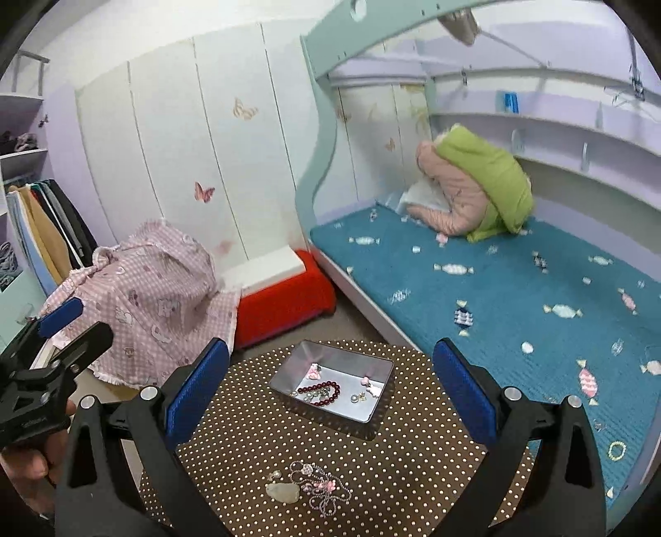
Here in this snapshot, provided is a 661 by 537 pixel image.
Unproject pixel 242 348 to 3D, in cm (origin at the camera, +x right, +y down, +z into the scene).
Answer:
(-51.7, 47.1, 139.8)

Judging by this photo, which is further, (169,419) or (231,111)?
(231,111)

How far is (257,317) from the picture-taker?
1.292 meters

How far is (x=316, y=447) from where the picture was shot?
0.278 meters

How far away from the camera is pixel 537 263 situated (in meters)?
0.854

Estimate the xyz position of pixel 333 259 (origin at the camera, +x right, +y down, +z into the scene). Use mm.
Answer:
(15, -50, 1289)

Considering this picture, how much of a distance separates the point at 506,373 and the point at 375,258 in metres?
0.770

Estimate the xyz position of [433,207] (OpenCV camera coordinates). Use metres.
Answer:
(0.554, -0.329, 1.255)

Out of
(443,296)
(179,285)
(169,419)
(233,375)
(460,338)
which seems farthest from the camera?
(179,285)

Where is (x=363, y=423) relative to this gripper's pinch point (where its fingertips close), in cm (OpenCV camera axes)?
(3.5, 13.1, 11.0)

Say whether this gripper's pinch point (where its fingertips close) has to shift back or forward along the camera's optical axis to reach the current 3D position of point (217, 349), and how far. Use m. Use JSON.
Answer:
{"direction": "back", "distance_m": 0.031}

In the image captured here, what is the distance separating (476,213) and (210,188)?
137.8 centimetres

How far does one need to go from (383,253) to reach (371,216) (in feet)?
1.469

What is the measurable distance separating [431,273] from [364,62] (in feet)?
4.367

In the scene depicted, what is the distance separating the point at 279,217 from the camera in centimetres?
149.4

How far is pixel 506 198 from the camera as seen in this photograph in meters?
0.961

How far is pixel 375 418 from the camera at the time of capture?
25.6 cm

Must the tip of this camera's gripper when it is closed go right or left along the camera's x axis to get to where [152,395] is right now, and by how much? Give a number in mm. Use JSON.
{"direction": "left", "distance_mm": 59}

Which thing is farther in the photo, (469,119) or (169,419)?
(469,119)

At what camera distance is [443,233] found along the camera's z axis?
1222mm

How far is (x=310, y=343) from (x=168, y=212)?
4.222ft

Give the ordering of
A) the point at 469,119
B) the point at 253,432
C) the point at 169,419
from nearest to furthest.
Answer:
1. the point at 169,419
2. the point at 253,432
3. the point at 469,119

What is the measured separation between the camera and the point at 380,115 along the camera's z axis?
1.439 meters

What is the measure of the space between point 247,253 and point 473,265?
48.80 inches

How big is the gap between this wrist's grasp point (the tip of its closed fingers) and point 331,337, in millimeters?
1290

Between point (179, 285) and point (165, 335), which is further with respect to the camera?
point (179, 285)

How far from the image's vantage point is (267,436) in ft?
0.985
